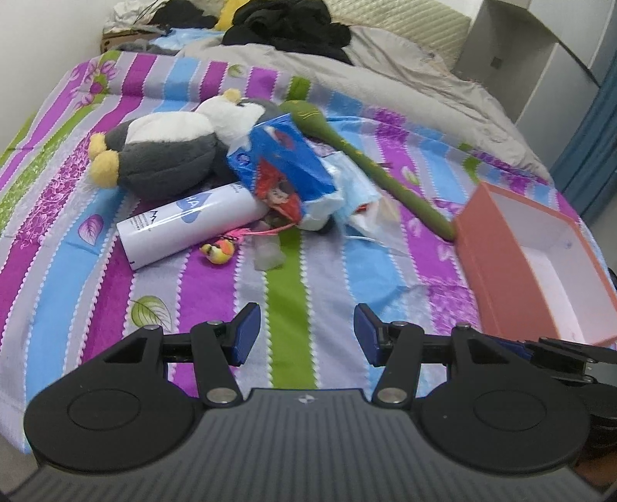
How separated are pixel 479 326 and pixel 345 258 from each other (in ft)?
0.714

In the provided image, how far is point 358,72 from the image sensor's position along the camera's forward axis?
2.273ft

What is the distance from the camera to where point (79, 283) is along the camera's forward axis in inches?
9.97

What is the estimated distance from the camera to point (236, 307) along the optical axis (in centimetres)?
29.9

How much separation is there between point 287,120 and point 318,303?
0.761 feet

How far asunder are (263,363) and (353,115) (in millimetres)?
575

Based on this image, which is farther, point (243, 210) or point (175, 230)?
point (243, 210)

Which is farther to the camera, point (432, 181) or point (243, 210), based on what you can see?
point (432, 181)

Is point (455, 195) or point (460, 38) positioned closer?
point (455, 195)

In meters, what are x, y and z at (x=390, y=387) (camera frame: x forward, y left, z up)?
(0.063, -0.020, -0.036)

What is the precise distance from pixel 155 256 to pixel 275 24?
911mm

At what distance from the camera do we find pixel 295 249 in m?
0.378

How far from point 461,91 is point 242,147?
105.0 cm

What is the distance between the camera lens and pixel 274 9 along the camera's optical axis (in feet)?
2.641

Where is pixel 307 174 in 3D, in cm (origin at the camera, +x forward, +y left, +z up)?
(33.4, 0.1, 7.9)

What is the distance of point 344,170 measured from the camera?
41.8 cm

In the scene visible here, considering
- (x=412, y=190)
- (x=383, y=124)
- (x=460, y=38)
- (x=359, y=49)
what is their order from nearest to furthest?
(x=412, y=190) → (x=383, y=124) → (x=359, y=49) → (x=460, y=38)

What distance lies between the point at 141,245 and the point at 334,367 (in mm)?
245

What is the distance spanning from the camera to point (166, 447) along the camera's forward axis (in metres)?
0.039

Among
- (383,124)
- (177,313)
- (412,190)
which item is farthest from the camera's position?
(383,124)

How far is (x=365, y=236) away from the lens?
0.404 m

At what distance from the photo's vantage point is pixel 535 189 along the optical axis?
687 mm

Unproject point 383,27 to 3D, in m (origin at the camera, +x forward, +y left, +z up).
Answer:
(1.426, -0.487, 1.371)
